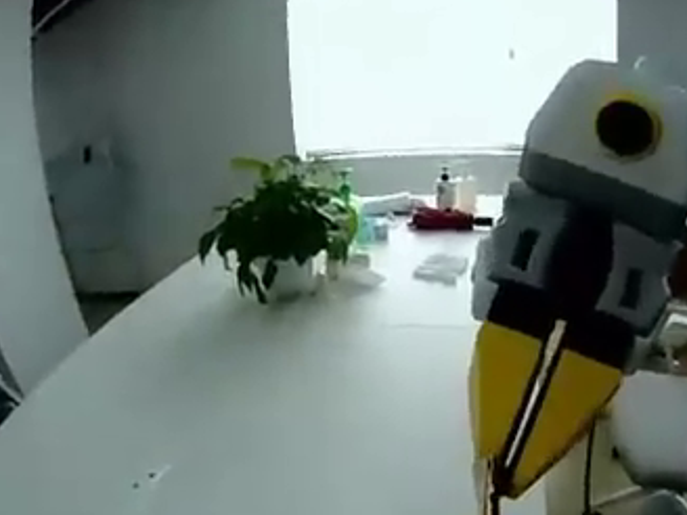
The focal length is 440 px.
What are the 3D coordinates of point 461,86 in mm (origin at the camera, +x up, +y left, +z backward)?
(947, -581, -2230)

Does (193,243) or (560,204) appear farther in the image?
(193,243)

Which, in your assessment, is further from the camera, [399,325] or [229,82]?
[229,82]

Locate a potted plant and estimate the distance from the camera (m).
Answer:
(279, 229), 1.039 m

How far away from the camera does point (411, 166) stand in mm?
2409

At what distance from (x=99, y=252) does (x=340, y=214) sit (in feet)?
9.915

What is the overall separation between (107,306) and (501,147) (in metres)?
3.141

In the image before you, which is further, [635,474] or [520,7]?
[520,7]

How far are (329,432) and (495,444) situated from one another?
54.7cm

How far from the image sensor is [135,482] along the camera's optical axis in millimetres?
595

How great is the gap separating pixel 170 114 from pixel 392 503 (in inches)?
112.85

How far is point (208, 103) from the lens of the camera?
2.634 m

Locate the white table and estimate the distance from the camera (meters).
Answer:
(246, 423), 0.694 meters

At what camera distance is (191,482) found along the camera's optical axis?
1.911 ft

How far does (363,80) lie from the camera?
2.393 meters

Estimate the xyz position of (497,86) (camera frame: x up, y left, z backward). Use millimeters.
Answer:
(949, -760, -2167)

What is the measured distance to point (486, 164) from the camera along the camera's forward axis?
2274 mm

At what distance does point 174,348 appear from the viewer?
0.983 m

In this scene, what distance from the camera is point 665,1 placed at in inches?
63.36
